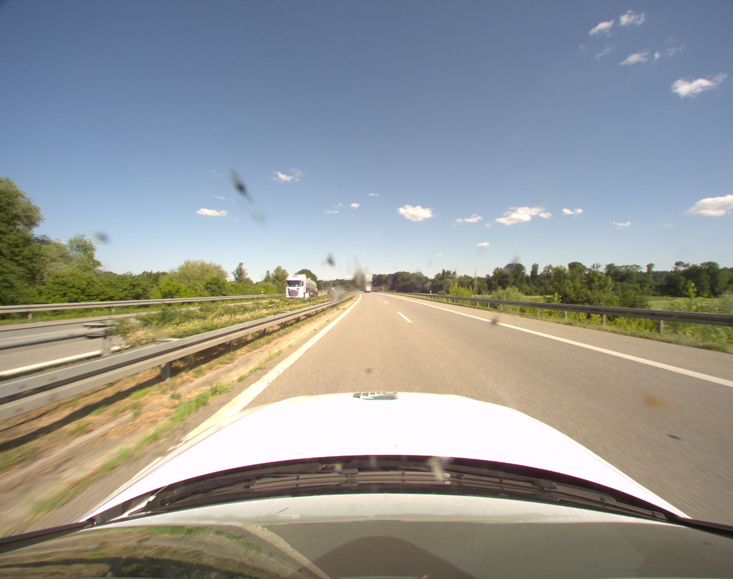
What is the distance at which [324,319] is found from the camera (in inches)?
585

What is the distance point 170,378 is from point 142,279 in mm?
24801

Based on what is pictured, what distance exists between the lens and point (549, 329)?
9.57 metres

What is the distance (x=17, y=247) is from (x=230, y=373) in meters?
26.2

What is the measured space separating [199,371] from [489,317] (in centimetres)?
1254

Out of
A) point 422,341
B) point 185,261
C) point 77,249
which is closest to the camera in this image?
point 422,341

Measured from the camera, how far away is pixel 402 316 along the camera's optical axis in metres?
15.2

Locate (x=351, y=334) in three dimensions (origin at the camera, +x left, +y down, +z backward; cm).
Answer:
(71, 160, -960)

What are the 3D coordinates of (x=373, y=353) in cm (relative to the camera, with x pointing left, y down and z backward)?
(-5, 153, -650)

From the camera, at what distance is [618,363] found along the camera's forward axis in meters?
5.28

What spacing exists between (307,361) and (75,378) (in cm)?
357

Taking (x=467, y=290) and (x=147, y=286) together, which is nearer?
(x=147, y=286)

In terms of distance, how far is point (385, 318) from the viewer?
14.4m

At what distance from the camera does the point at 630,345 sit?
6815mm

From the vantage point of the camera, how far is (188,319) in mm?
6018

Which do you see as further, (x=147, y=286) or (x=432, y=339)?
(x=147, y=286)

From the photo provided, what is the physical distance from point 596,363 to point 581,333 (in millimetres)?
4104

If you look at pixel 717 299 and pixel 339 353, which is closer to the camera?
pixel 339 353

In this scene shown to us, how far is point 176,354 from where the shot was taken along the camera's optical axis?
13.8 feet

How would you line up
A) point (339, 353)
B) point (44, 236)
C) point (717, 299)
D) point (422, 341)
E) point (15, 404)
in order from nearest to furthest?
point (15, 404) → point (339, 353) → point (422, 341) → point (717, 299) → point (44, 236)

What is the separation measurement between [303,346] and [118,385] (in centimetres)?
391

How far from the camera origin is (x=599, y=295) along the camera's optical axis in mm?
36633

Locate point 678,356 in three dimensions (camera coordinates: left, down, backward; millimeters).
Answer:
(-6331, 1405, -5662)
